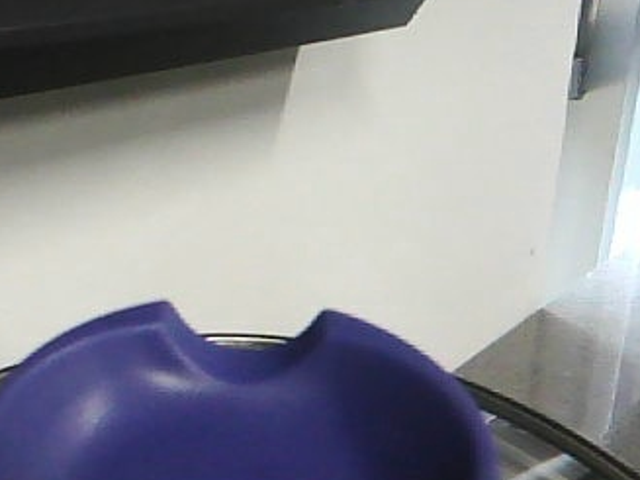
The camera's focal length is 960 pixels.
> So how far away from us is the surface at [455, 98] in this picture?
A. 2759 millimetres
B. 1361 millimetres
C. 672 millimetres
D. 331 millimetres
C
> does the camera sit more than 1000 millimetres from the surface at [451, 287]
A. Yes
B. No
B
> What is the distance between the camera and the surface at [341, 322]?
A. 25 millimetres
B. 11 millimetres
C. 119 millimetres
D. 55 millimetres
C
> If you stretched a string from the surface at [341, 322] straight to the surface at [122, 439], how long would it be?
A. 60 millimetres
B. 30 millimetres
B
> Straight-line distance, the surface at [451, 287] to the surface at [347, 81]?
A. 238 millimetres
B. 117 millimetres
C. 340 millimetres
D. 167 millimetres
A
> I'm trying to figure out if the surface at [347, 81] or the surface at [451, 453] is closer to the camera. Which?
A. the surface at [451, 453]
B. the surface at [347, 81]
A
